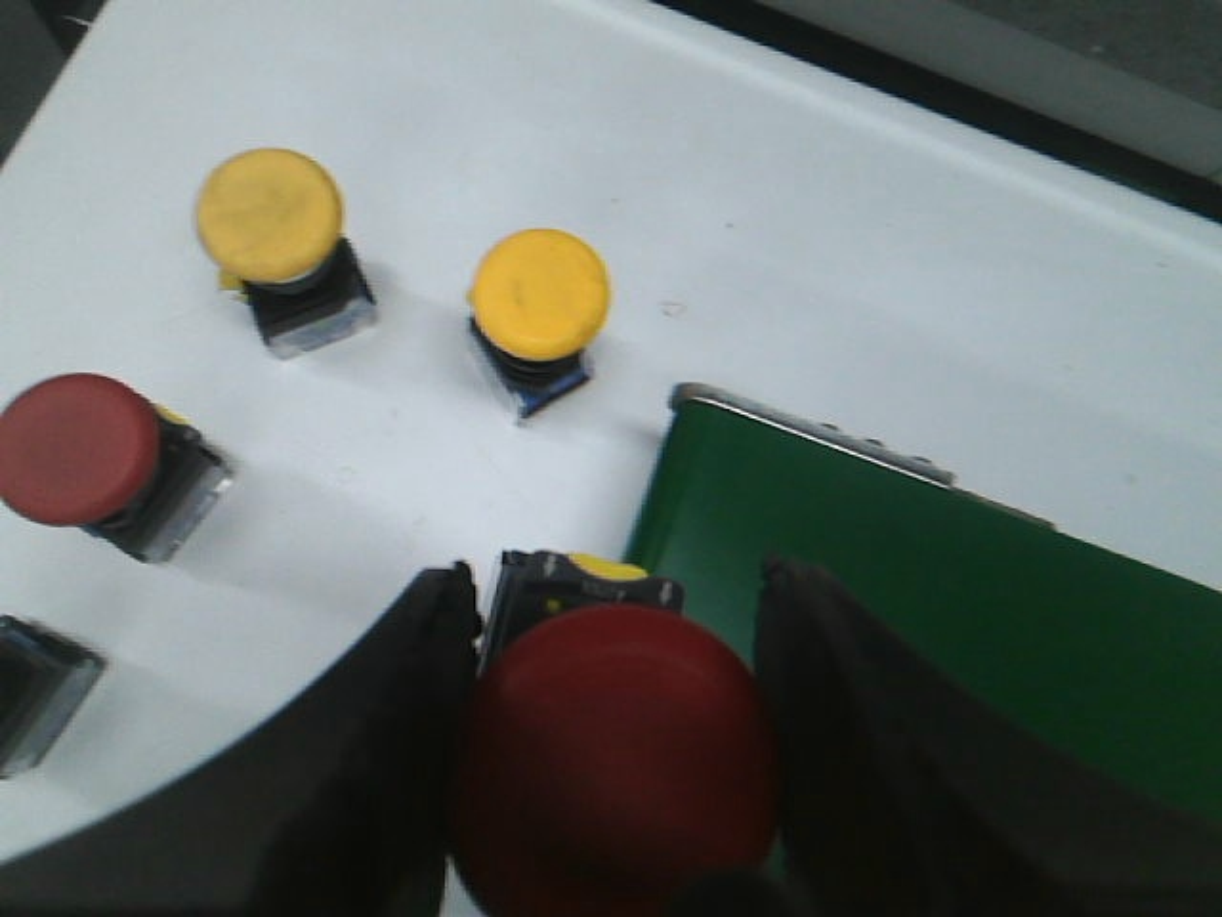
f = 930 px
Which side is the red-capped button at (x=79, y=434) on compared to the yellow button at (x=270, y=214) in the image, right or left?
Left.
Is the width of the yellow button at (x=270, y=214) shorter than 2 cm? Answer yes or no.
No.
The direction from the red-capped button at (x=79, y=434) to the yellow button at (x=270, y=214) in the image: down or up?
Up.
